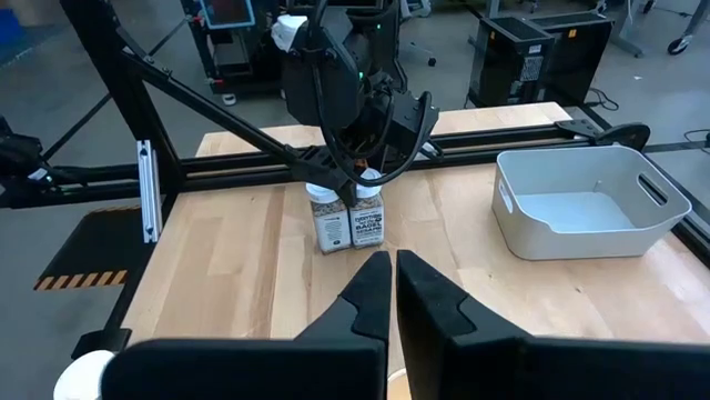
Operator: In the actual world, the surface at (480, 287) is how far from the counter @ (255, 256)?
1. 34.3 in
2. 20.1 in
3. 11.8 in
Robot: 3
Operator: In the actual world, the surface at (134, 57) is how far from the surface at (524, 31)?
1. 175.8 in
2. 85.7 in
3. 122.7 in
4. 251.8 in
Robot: 2
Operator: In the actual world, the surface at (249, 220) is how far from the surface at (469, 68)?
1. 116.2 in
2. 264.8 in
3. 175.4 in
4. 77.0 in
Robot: 1
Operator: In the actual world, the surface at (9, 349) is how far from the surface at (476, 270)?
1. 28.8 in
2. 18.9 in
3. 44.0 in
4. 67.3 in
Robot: 4
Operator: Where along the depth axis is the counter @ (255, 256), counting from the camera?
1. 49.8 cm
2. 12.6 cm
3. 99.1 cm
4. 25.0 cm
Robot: 1
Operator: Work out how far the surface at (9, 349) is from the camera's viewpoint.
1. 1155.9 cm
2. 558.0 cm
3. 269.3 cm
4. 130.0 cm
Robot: 4
